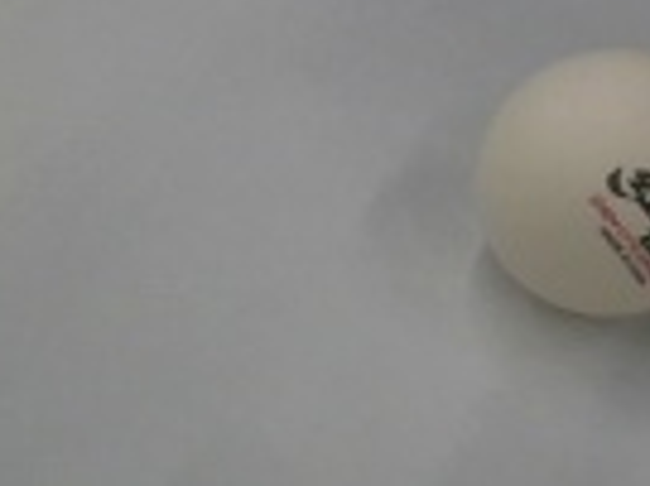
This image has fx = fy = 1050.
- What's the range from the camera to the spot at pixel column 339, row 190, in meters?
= 0.185
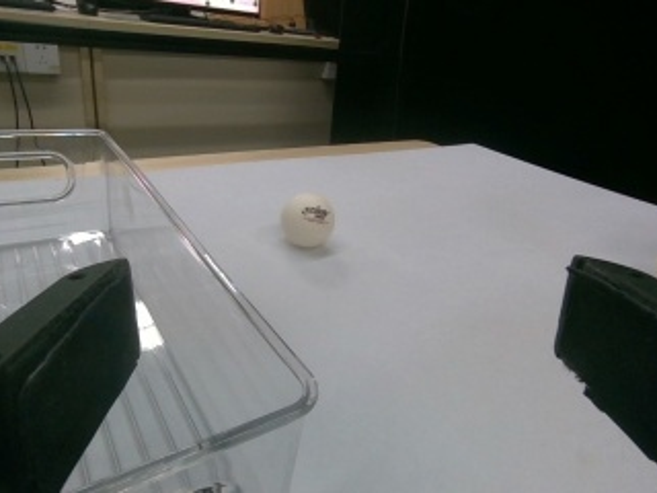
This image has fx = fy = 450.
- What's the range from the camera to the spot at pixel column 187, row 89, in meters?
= 1.504
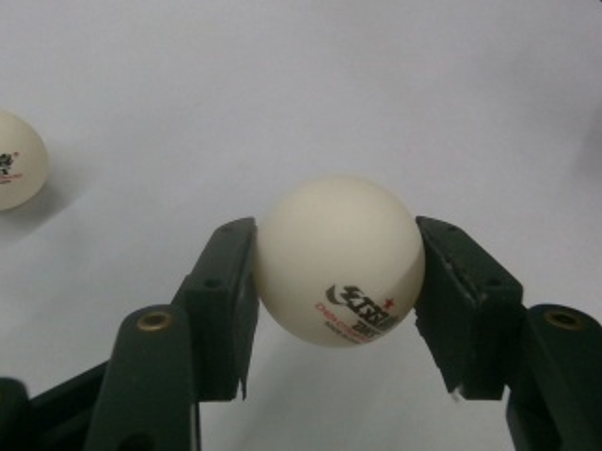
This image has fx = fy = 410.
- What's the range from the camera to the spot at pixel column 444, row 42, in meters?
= 0.296
